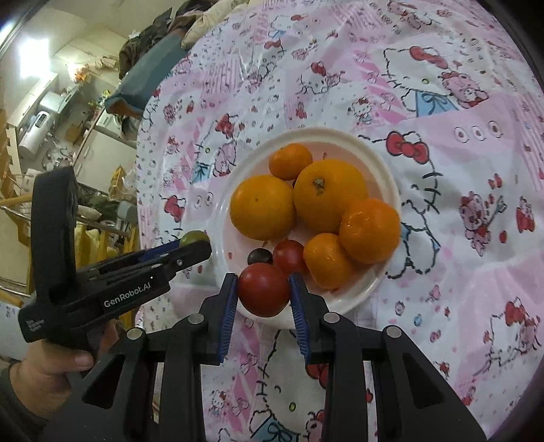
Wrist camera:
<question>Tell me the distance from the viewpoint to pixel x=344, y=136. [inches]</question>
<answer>6.9</answer>
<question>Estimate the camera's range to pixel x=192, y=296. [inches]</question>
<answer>9.9</answer>
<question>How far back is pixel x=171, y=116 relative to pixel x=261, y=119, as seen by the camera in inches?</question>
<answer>5.8</answer>
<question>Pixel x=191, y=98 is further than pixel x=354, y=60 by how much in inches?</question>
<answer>7.2</answer>
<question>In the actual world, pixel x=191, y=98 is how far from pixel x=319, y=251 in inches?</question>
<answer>17.1</answer>
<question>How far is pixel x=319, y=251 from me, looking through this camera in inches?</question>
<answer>5.8</answer>
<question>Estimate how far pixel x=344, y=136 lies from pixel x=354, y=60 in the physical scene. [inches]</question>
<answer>6.2</answer>
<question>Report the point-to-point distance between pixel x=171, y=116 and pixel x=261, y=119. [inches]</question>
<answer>11.0</answer>
